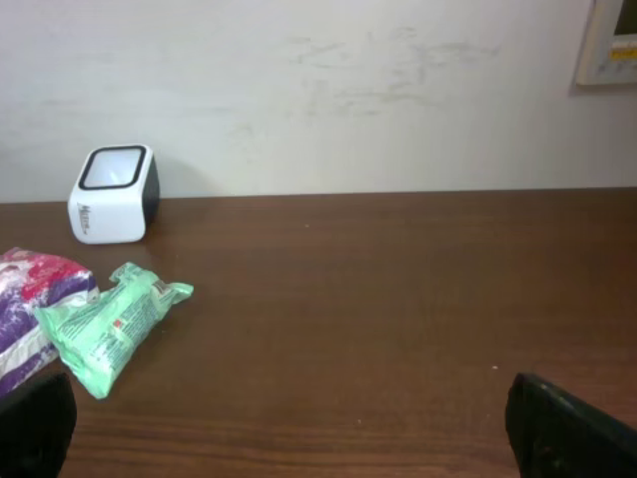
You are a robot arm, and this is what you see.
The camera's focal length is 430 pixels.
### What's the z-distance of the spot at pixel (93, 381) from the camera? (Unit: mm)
303 mm

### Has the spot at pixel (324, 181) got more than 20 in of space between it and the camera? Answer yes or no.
yes

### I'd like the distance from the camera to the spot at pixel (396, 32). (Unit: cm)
53.5 cm

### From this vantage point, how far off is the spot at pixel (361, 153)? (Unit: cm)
61.2 cm

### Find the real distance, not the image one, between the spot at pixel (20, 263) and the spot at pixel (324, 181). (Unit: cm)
39.9 cm

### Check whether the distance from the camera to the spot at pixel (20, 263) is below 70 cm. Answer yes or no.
yes

